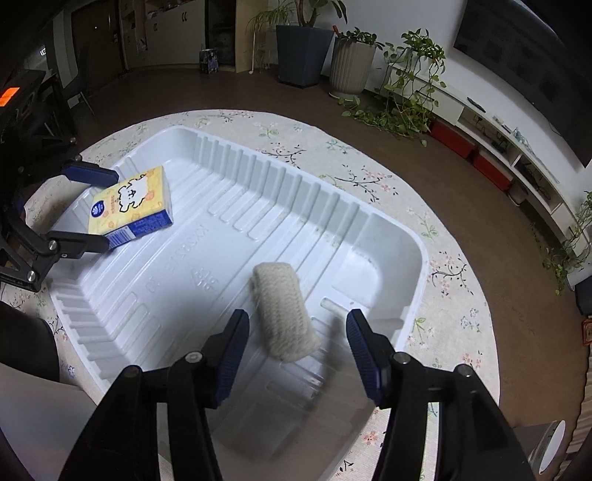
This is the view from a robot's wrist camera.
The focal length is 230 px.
Q: What are the coordinates, in cm, of the cream knitted roll in a camera-centered frame with axes x forward, y left, z up?
A: (11.7, 0.7, -2.6)
Q: Hey, could you tell me where the tissue pack sits relative to the gripper camera? Give me x, y, z in cm, with the axes defined as x forward, y left, z up.
A: (13.6, 12.7, 4.2)
